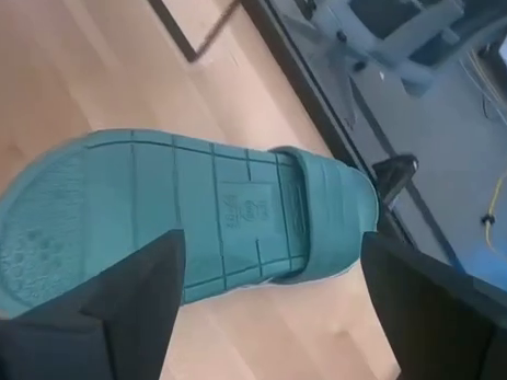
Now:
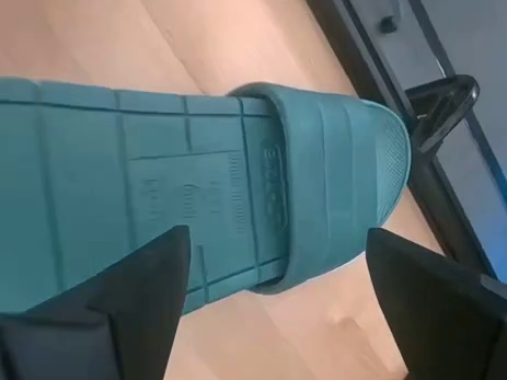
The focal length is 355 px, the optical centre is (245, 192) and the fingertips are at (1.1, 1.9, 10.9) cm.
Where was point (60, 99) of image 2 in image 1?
[184, 144]
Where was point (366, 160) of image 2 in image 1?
[350, 201]
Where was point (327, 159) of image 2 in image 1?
[328, 195]
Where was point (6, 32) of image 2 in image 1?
[120, 103]
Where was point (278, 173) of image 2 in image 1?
[298, 200]
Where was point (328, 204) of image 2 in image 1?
[331, 223]
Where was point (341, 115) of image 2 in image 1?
[335, 171]
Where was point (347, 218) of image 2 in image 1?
[342, 235]
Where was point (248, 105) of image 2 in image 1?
[279, 158]
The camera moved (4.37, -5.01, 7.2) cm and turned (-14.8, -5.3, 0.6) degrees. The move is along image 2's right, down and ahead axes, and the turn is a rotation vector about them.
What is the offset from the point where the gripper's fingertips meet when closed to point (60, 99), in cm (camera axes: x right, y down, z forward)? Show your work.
In image 1: (184, 144)
Lens distortion: small
Corrected for the turn = (184, 144) rotated by (14.8, 5.3, -0.6) degrees = (213, 47)
Parallax in x = 213 - 60 = 153 px
Pixels from centre = 213 - 245 = -32 px
Depth = (focal length * move right - pixels from centre * move ahead) / parallax = (355 * 4.37 - (-32) * 7.2) / 153 = (1551.35 - (-230.4)) / 153 = 1781.75 / 153 = 11.6 cm
Right of the camera = (x - centre x) * depth / focal length = (60 - 245) * 11.6 / 355 = -6.0 cm
Down from the camera = (y - centre y) * depth / focal length = (99 - 192) * 11.6 / 355 = -3.0 cm
Offset = (right, down, depth) - fingertips = (-6.0, -3.0, 11.6) - (1.1, 1.9, 10.9) = (-7.1, -4.9, 0.7) cm
Between the fingers? no
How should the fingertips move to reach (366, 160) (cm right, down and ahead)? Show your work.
In image 1: (350, 201)
Lens distortion: small
Corrected for the turn = (350, 201) rotated by (14.8, 5.3, -0.6) degrees = (390, 105)
Parallax in y = 105 - 160 = -55 px
Pixels from centre = 105 - 192 = -87 px
Depth = (focal length * move down - pixels from centre * move ahead) / parallax = (355 * (-5.01) - (-87) * 7.2) / (-55) = (-1778.55 - (-626.4)) / (-55) = -1152.15 / (-55) = 20.9 cm
Right of the camera = (x - centre x) * depth / focal length = (366 - 245) * 20.9 / 355 = 7.1 cm
Down from the camera = (y - centre y) * depth / focal length = (160 - 192) * 20.9 / 355 = -1.9 cm
Offset = (right, down, depth) - fingertips = (7.1, -1.9, 20.9) - (1.1, 1.9, 10.9) = (6.0, -3.8, 10.0) cm
Between the fingers? no
